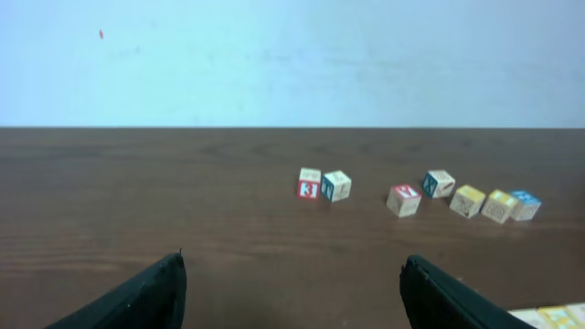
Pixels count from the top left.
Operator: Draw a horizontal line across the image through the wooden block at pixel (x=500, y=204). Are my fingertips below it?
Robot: Yes.
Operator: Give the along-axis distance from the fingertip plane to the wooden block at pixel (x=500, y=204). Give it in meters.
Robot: Approx. 0.263 meters.
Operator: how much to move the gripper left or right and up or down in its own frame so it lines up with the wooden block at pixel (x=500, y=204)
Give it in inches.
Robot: It's 10.9 inches to the right and 5.9 inches down in the gripper's frame.
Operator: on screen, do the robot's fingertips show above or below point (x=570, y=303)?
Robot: In the shot, the robot's fingertips are above point (x=570, y=303).
